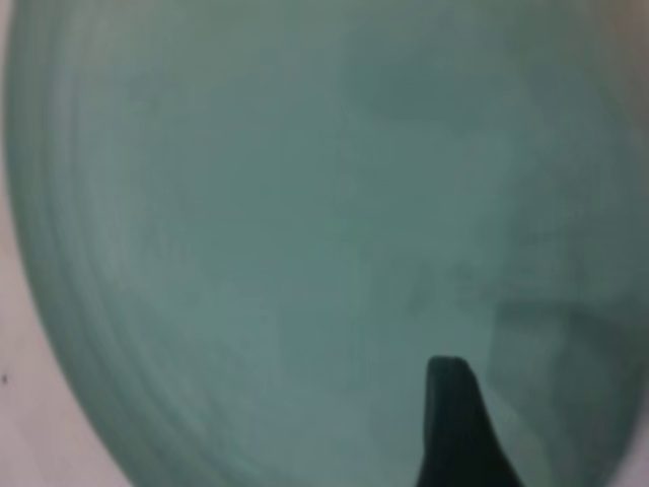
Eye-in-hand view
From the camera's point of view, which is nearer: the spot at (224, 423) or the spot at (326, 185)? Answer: spot at (326, 185)
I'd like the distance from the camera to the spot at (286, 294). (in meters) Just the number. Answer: 0.178
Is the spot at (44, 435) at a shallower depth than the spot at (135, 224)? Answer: No.
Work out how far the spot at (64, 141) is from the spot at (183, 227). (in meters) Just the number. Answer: 0.065
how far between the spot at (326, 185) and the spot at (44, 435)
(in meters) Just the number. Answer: 0.219
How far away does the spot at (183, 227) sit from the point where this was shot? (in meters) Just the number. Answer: 0.198
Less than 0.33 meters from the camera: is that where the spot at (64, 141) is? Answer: Yes.
